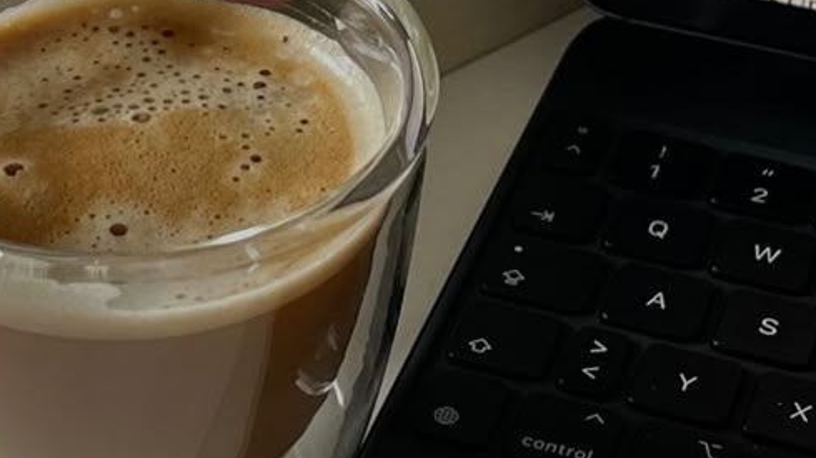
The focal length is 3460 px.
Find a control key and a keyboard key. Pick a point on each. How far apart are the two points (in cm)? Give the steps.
Control key: pixel (563, 437), depth ≈ 59.2 cm
Keyboard key: pixel (543, 275), depth ≈ 62.4 cm
Difference across the image ≈ 2.5 cm
Depth difference = 62.4 - 59.2 = 3.2 cm
Straight-line distance = √(difference across the image² + depth difference²) = √(2.5² + 3.2²) = 4.1 cm
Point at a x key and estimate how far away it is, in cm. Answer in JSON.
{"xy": [800, 413], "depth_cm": 59.3}
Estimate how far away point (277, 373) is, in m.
0.565
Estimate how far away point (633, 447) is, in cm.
59.0
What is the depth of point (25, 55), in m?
0.597
